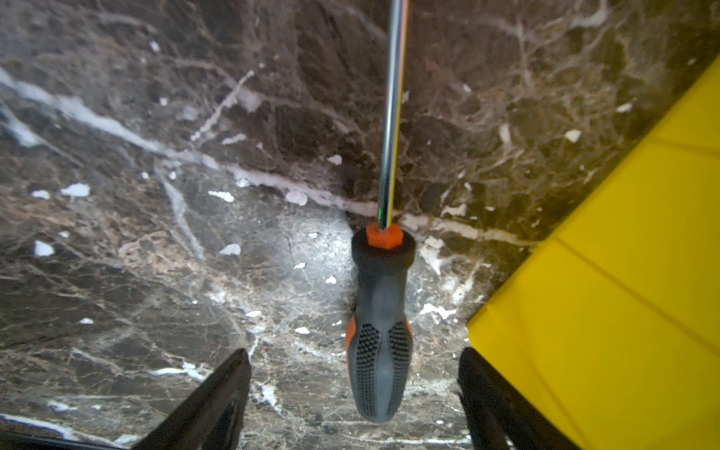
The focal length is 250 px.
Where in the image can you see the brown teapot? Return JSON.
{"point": null}
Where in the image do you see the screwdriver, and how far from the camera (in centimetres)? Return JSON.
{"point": [380, 343], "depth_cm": 10.1}
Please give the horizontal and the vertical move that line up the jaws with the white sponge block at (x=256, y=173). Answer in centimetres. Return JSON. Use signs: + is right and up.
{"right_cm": null, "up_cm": null}
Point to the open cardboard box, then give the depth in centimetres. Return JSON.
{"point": null, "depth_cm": null}
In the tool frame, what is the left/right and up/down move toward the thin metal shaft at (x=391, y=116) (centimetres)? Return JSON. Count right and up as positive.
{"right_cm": 1.3, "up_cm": 7.9}
